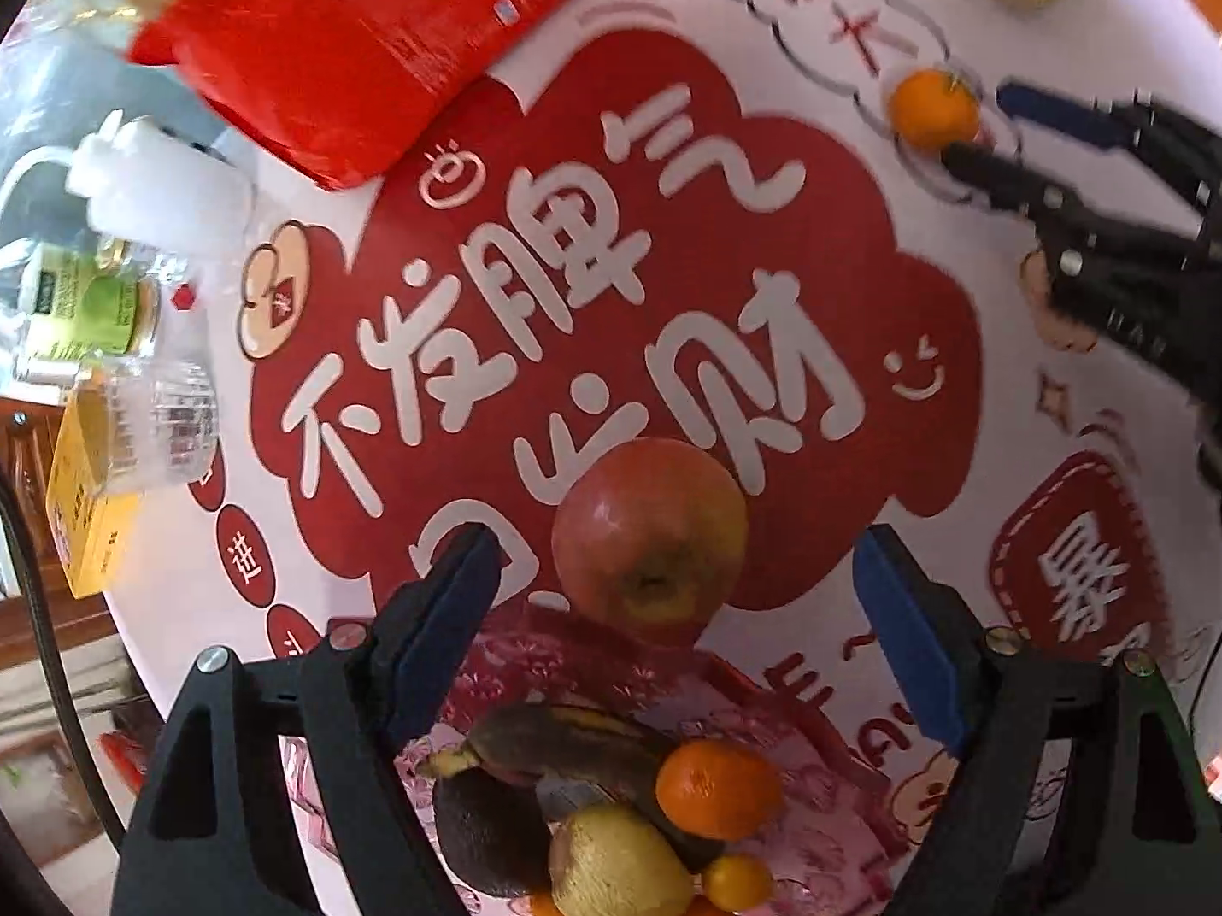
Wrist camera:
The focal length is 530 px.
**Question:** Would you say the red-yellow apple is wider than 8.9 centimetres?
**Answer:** no

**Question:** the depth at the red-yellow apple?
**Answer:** about 15.1 centimetres

